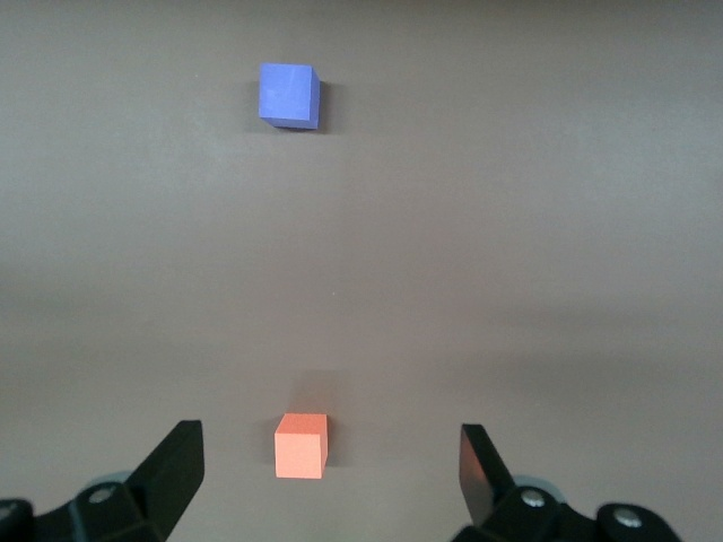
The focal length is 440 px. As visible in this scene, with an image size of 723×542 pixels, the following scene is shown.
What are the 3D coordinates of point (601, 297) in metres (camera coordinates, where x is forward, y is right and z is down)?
(0.573, 0.313, 0.033)

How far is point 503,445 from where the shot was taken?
2.006 ft

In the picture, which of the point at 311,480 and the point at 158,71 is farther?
the point at 311,480

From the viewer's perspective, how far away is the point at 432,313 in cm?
58.8

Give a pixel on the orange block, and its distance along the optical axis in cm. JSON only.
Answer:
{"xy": [302, 446], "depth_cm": 56.7}

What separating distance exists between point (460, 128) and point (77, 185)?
0.515 meters

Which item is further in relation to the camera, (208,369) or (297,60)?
(208,369)

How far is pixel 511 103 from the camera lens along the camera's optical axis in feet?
1.782

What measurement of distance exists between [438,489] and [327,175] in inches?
18.49

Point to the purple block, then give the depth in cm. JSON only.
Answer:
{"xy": [288, 95], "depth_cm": 49.6}

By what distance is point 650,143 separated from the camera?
542 mm

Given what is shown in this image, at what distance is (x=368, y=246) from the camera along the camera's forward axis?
57.9 cm

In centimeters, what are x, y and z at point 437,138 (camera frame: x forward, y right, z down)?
(55.4, 9.3, -17.1)

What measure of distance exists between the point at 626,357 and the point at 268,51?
617 mm

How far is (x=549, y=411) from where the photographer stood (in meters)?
0.600

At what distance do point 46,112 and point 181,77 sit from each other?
19.0 centimetres

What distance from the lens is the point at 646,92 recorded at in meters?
0.533

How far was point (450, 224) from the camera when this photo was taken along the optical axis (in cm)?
56.9
